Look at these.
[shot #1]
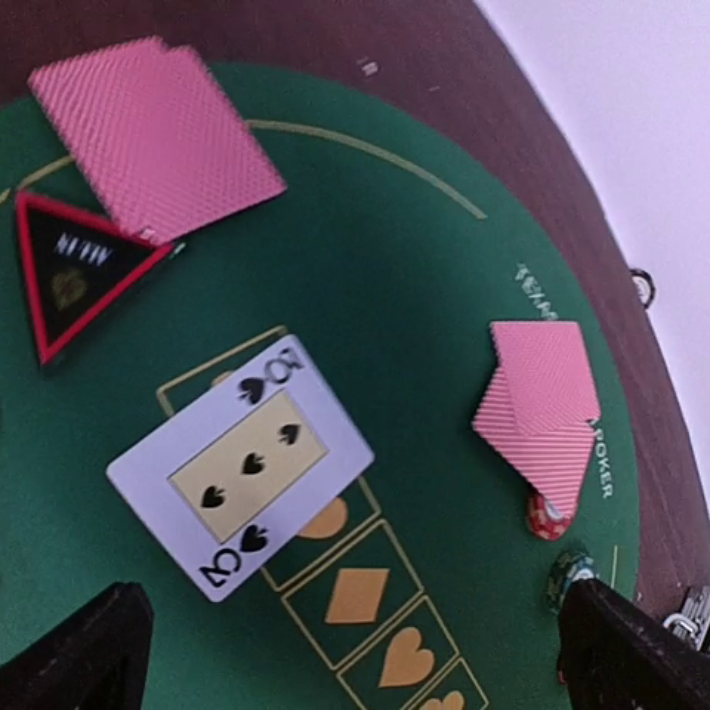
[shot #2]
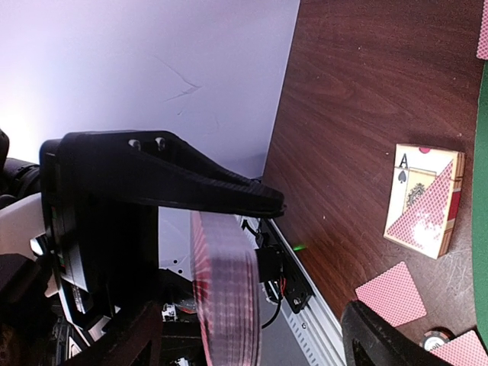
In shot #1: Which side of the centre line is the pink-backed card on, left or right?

left

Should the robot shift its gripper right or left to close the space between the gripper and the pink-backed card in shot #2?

right

